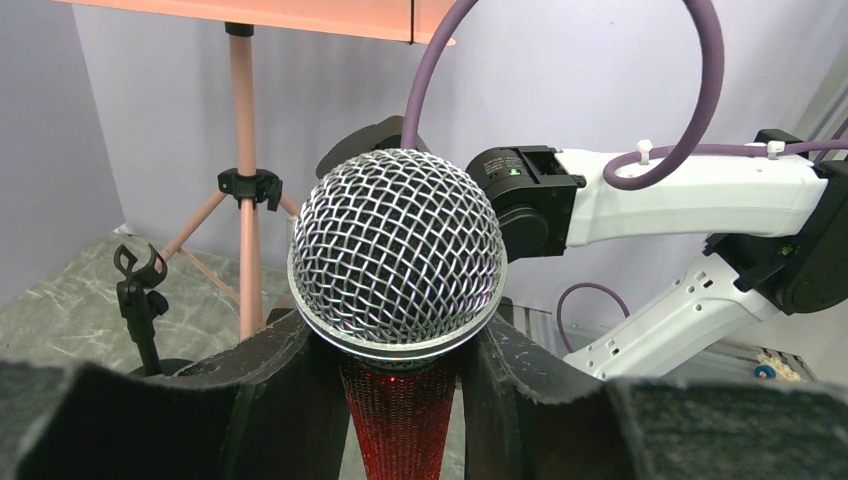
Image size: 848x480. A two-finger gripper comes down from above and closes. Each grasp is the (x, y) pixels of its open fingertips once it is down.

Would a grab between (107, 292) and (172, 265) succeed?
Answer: Yes

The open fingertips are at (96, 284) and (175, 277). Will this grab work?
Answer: Yes

